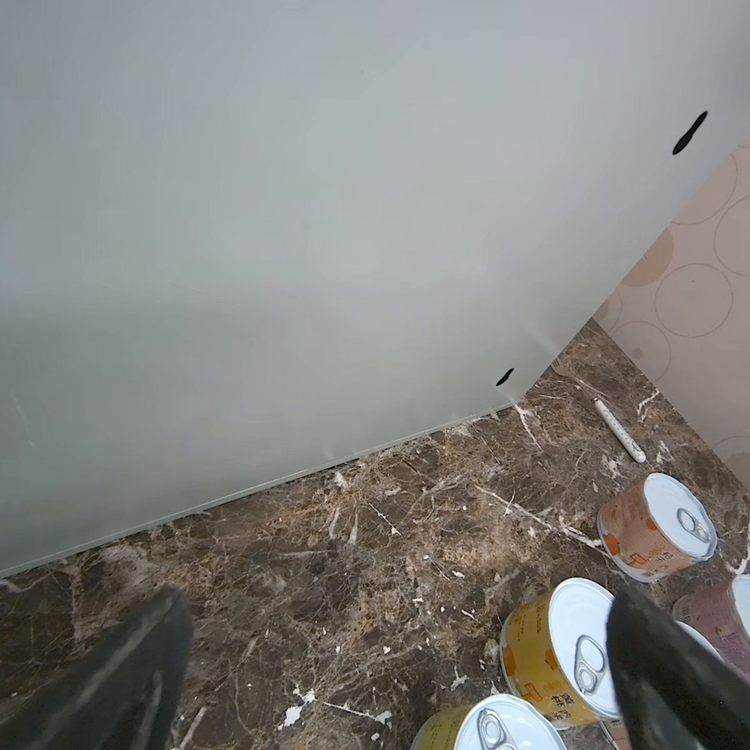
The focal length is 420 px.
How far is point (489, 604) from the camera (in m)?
0.329
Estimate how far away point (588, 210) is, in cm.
25.7
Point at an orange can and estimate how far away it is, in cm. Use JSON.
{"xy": [657, 532], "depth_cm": 36.1}
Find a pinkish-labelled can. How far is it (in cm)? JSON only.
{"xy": [745, 618], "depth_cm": 33.2}
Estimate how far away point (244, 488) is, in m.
0.302
